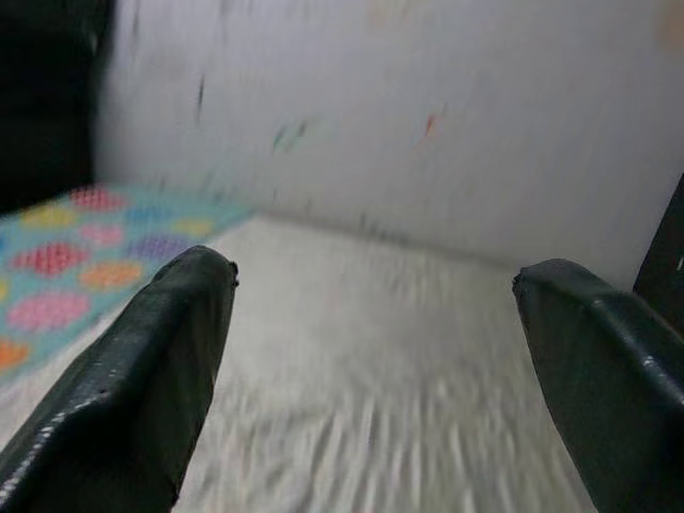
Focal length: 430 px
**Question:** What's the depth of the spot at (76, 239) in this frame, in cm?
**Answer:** 107.4

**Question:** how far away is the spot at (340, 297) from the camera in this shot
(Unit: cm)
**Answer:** 102.5

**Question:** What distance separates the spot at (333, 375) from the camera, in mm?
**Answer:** 764

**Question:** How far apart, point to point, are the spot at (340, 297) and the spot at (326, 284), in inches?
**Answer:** 2.7

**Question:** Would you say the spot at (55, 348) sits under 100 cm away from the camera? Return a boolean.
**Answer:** true

